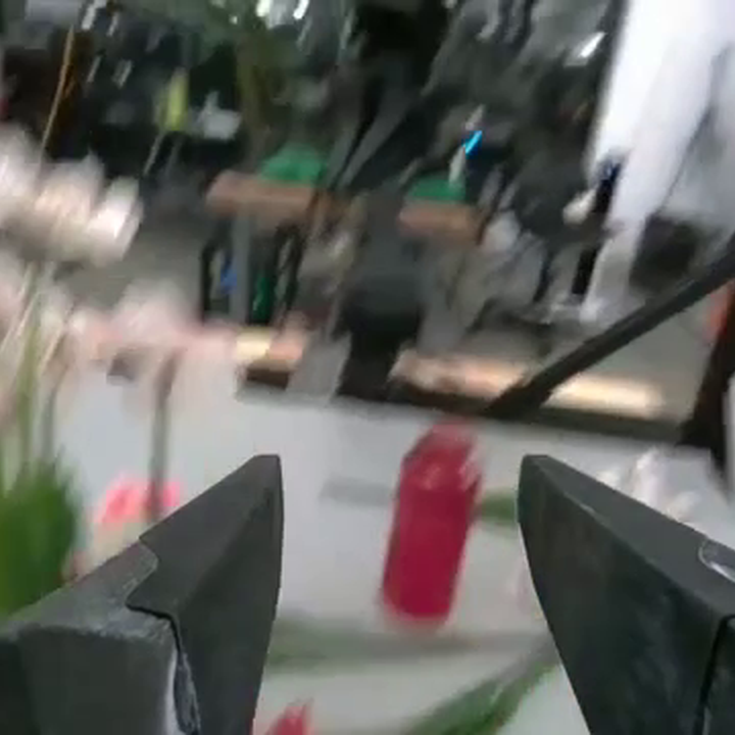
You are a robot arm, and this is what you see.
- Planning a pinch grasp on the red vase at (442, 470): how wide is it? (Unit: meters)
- 0.048 meters
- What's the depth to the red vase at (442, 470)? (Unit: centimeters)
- 41.3 centimeters
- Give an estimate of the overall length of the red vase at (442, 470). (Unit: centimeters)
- 13.8 centimeters
